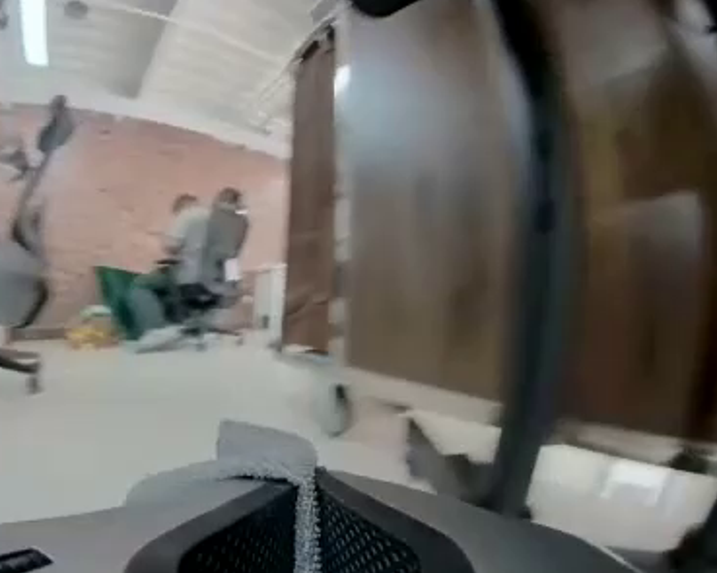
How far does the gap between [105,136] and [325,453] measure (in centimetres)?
378.0

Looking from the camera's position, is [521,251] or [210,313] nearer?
[521,251]

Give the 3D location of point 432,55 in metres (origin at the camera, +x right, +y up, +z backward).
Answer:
(0.138, 0.399, -0.446)

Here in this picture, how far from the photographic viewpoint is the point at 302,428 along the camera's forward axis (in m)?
0.685

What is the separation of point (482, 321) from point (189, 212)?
2170 millimetres

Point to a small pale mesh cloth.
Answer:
[265,457]

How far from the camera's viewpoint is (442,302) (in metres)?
0.433

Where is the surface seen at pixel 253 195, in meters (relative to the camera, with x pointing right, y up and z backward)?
(-1.387, 1.262, -3.741)

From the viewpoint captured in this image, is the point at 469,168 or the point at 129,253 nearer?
the point at 469,168

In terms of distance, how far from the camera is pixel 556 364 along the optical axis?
20.4cm

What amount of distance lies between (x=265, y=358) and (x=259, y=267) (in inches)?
94.95

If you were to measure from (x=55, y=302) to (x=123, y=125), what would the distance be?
6.864ft

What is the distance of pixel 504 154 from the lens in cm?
37.5

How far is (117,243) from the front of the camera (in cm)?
246.6

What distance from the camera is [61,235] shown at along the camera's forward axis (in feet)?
6.627

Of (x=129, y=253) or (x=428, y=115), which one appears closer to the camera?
(x=428, y=115)

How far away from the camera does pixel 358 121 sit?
565 millimetres

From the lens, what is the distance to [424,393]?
0.441m
